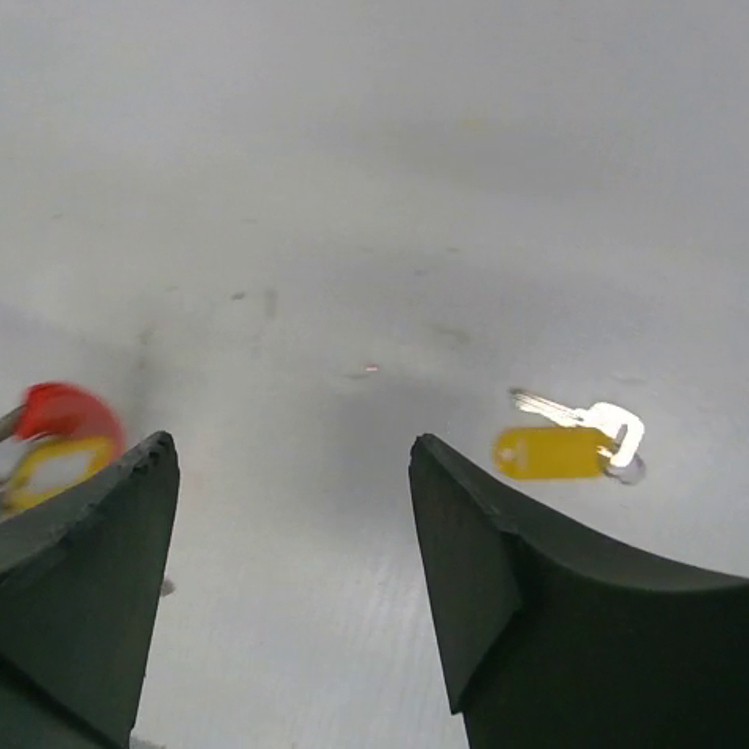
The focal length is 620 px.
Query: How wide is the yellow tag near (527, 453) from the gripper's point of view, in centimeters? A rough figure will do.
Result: 2 centimeters.
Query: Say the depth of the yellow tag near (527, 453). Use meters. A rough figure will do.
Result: 0.26 meters.
